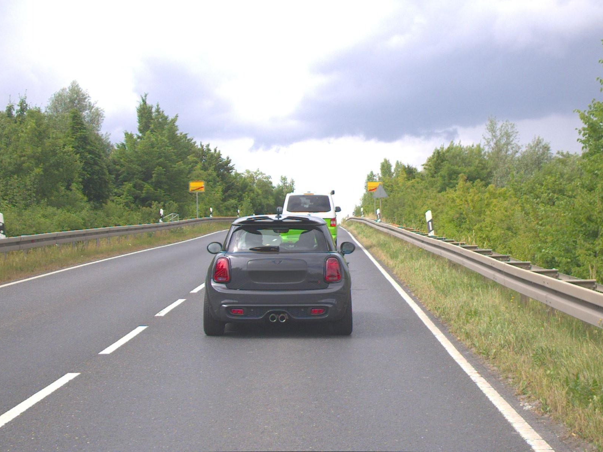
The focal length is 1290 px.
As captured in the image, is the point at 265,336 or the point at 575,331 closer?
the point at 575,331

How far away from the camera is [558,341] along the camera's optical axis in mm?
12587

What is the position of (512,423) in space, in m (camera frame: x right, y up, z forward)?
(1.50, -1.40, 9.17)

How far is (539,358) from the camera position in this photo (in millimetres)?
11944

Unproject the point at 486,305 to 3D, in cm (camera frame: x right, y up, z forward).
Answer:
(242, -103, 1692)

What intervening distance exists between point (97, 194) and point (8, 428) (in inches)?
1916

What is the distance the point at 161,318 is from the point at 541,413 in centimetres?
867

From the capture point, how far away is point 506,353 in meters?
12.7

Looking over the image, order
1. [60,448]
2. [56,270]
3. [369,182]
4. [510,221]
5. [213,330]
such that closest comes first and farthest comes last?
[60,448] → [213,330] → [56,270] → [510,221] → [369,182]

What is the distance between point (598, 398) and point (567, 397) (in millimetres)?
479

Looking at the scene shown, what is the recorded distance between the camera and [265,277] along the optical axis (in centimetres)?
1436

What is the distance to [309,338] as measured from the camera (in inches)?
578

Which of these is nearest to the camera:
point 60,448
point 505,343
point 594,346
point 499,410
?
point 60,448

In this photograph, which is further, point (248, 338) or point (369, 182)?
point (369, 182)

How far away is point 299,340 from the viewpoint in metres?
14.8

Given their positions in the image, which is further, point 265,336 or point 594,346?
point 265,336

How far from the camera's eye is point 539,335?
43.5ft

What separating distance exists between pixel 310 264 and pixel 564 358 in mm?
4065

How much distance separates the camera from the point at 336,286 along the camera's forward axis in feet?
46.2

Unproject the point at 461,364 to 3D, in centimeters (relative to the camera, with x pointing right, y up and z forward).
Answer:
(156, -135, 1260)

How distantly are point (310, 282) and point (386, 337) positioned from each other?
1.52 m

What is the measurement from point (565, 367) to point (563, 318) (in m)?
3.32

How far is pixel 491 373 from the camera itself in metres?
11.9
